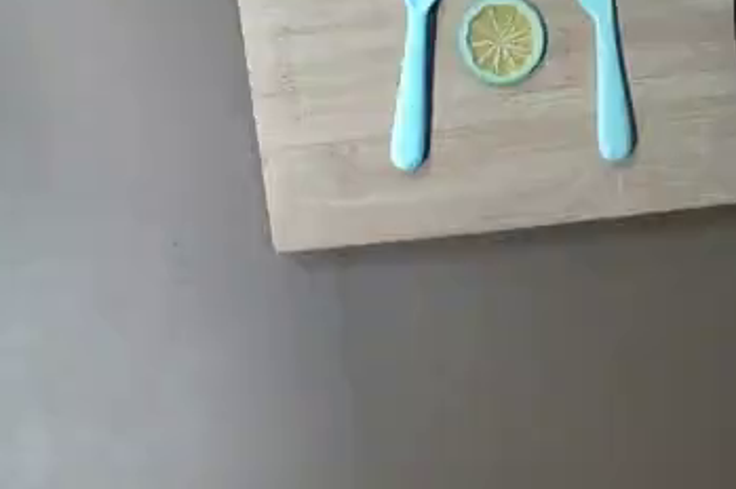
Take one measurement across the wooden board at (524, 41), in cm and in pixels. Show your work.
Physical size ≈ 32.8 cm
Edges: (250, 74), (732, 17)
Size in the image = √((732 - 250)² + (74 - 17)²) = 485 px
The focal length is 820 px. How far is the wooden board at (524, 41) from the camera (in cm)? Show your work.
Depth = focal length · physical size / size in the image = 820 · 32.8 / 485 = 55.5 cm
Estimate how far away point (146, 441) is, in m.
0.621
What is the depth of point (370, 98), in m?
0.559
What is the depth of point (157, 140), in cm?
58.3
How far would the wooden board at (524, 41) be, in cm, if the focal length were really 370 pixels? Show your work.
Depth = focal length · physical size / size in the image = 370 · 32.8 / 485 = 25.0 cm
